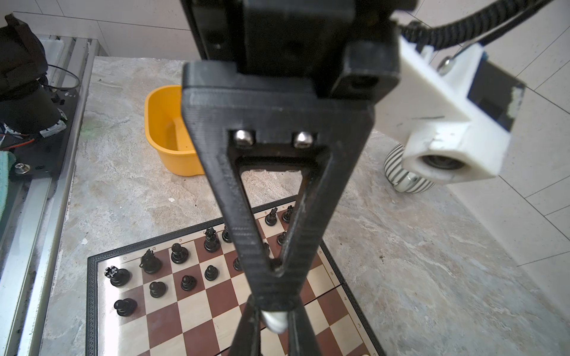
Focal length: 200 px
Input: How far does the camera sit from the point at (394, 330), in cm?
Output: 27 cm.
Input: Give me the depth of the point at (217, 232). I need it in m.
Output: 0.28 m.
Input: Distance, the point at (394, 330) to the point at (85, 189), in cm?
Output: 48 cm.
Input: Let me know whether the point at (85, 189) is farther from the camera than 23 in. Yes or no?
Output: No.
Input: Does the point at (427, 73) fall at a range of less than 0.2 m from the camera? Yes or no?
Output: Yes.
